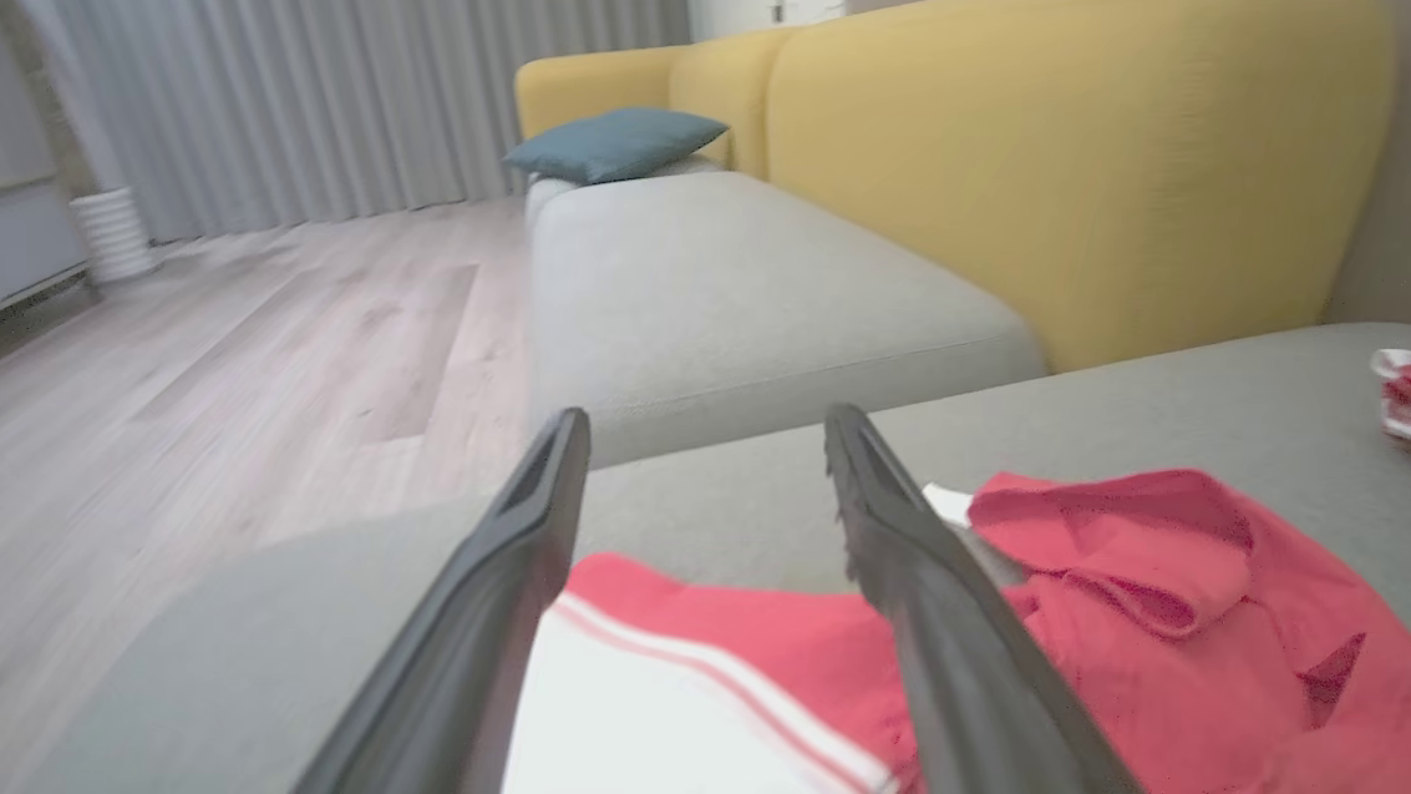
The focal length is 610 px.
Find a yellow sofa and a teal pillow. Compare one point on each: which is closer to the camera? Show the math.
Yellow sofa: pixel (1091, 146), depth: about 60.7 cm
Teal pillow: pixel (617, 141), depth: about 158.2 cm
Compare the depths: 60.7 < 158.2
Closer: yellow sofa
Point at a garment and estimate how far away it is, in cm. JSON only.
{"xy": [1152, 618], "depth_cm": 21.9}
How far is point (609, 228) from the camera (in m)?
1.044
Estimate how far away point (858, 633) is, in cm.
23.7
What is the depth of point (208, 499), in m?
1.049
